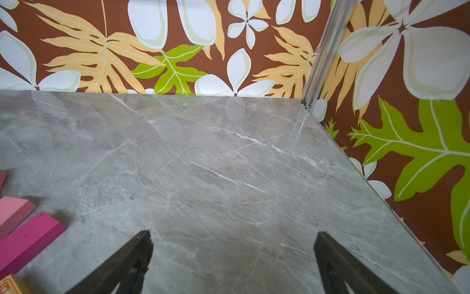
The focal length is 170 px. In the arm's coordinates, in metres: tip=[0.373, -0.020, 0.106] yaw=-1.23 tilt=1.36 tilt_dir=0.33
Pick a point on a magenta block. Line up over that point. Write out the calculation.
Magenta block: at (38, 239)
Spot straight below the gripper: (227, 290)
Offset right in the picture ≈ -0.181 m
Offset up in the picture ≈ 0.025 m
Picture right, in the arm's axes = (cos(yaw), sin(yaw)) = (cos(-1.23), sin(-1.23)) = (0.334, -0.942)
Picture up, in the arm's axes = (-sin(yaw), cos(yaw)) = (0.942, 0.334)
Move = offset right · picture right + offset up · picture up = -0.181 · (0.334, -0.942) + 0.025 · (0.942, 0.334) = (-0.037, 0.179) m
New position = tip + move = (0.373, -0.020) + (-0.037, 0.179) = (0.336, 0.159) m
Length of the move = √((-0.037)² + 0.179²) = 0.183 m
Already lined up (within 0.02 m)? 0.183 ≥ 0.02, so no
